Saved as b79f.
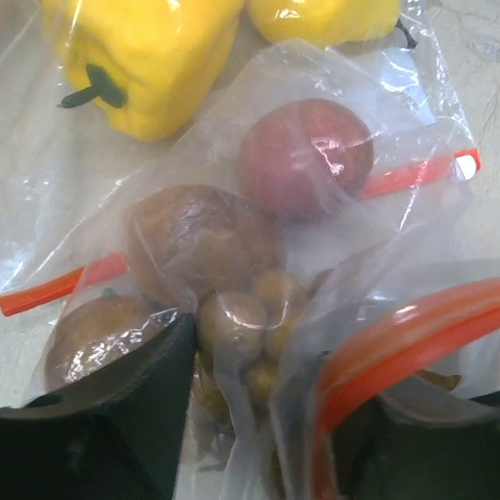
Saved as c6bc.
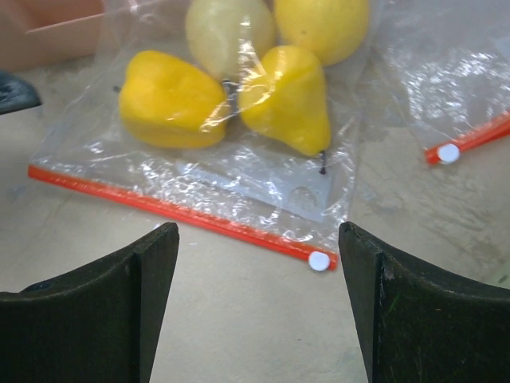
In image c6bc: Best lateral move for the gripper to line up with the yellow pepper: left.
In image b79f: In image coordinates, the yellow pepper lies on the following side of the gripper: right.
